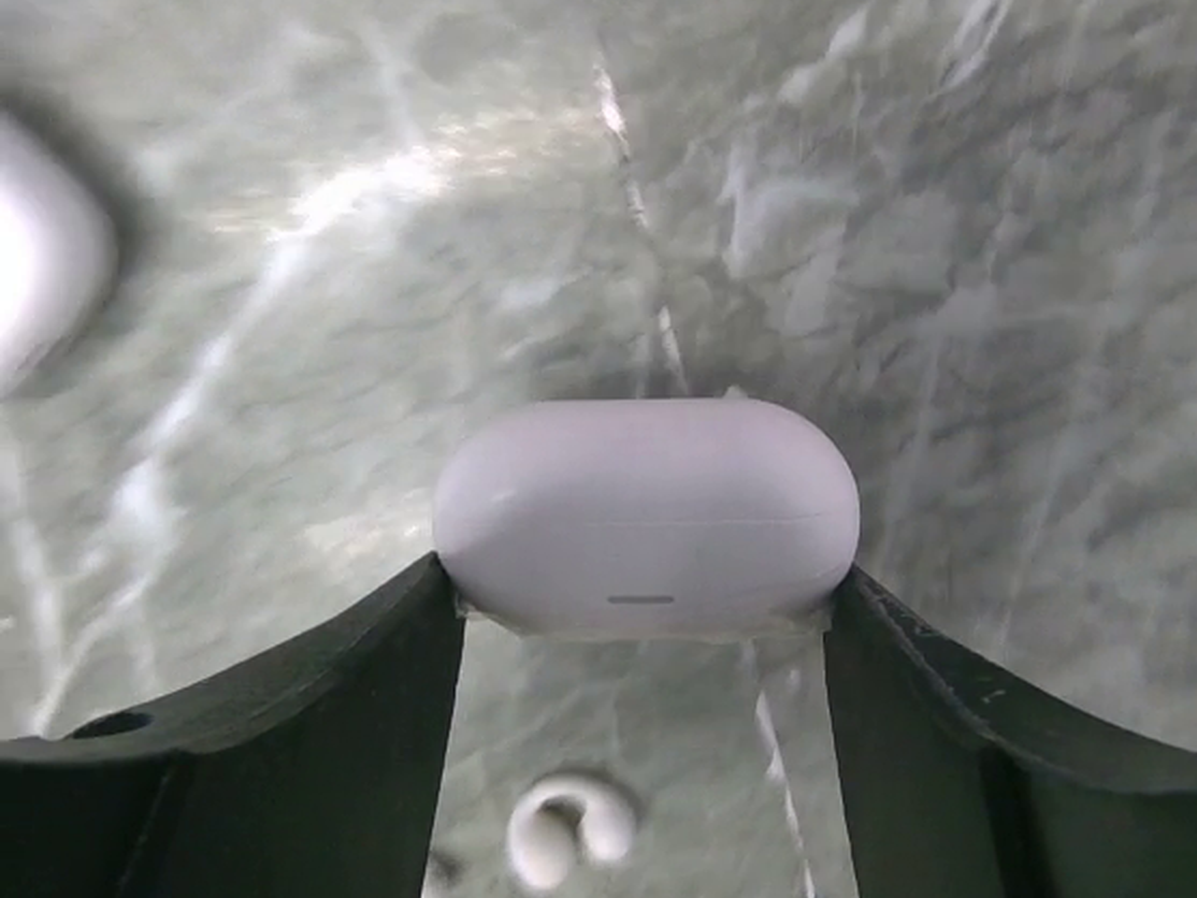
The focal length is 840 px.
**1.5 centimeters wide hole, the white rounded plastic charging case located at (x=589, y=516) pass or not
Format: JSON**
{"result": false}

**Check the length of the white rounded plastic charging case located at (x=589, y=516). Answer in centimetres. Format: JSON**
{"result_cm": 6.6}

